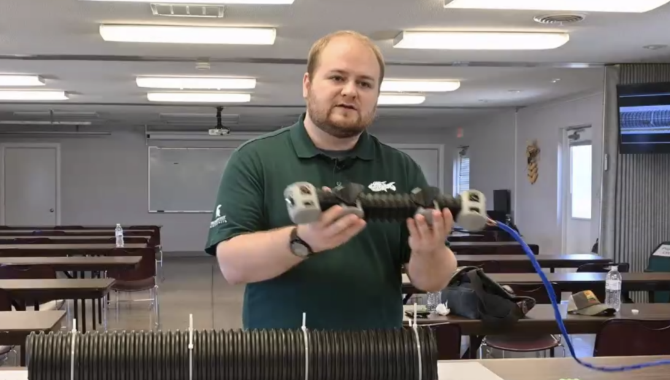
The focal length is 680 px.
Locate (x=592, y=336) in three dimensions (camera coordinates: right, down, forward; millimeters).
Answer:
(2351, 1343, 6308)

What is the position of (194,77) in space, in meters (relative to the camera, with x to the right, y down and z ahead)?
(-1.70, -1.35, 8.14)

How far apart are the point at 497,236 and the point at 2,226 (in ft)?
24.9

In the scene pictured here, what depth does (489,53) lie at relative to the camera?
267 inches

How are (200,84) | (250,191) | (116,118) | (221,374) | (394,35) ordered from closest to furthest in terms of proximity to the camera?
(221,374) < (250,191) < (394,35) < (200,84) < (116,118)

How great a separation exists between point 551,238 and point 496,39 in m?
5.33

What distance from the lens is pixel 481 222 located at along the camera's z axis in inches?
48.9

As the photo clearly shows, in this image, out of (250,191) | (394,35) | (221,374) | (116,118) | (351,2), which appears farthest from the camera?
(116,118)

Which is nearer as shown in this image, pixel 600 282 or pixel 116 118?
pixel 600 282

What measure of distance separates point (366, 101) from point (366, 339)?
536 mm

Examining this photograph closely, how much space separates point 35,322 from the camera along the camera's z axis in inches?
121

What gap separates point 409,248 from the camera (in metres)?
1.63

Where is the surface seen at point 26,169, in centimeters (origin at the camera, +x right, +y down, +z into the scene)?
(-648, -44, 1388)

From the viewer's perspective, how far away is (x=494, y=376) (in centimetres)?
154

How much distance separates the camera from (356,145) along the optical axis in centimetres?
169

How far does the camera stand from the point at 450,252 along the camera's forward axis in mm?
1533

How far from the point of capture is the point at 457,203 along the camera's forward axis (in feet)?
4.17

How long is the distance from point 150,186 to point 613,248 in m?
9.64

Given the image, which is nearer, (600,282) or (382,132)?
(600,282)

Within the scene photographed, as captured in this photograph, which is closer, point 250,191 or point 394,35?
point 250,191

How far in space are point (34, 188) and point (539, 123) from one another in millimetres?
10038

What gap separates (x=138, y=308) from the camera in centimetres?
772

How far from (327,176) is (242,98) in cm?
839
